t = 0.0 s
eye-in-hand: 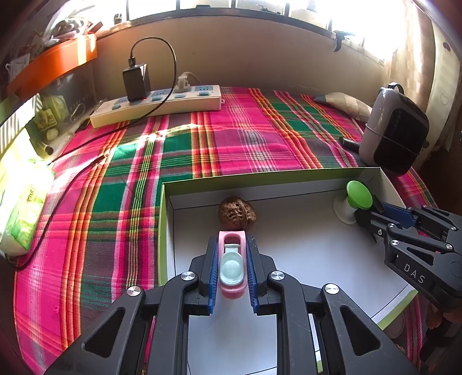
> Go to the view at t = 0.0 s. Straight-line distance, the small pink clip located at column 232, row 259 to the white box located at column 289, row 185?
My estimate is 87 millimeters.
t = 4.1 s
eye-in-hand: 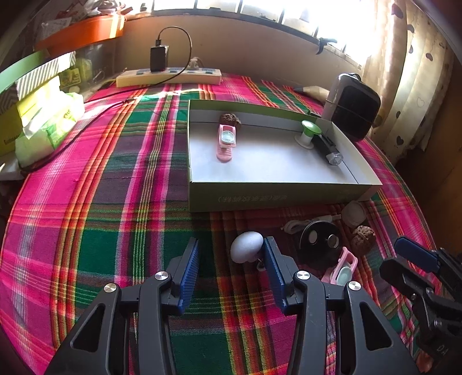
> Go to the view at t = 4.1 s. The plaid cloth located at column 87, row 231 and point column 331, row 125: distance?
Close to 362 millimeters.
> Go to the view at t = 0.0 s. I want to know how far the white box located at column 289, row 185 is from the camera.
It's about 153 millimeters away.
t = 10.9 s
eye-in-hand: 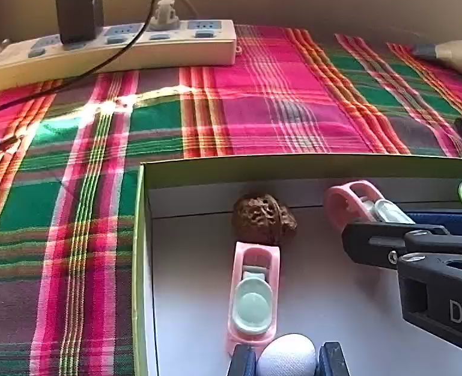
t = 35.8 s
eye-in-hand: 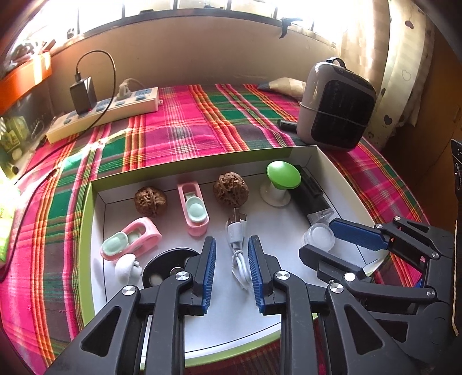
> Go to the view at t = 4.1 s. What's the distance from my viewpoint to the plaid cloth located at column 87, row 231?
Maybe 111 millimeters.
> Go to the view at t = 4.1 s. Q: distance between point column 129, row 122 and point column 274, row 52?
About 522 millimeters apart.
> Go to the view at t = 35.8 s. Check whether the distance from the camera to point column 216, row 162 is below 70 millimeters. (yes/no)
No.
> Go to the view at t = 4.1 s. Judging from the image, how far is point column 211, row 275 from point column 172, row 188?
Roughly 82 millimeters.
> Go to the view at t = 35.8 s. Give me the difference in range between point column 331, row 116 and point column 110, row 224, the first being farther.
Close to 63 millimeters.
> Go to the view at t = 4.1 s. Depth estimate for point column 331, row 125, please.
It's roughly 257 millimeters from the lens.
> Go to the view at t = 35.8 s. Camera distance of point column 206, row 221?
Roughly 129 millimeters.
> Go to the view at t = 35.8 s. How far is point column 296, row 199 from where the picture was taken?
169 millimeters or so.
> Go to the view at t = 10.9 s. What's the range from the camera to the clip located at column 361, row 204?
Somewhere near 155 millimeters.
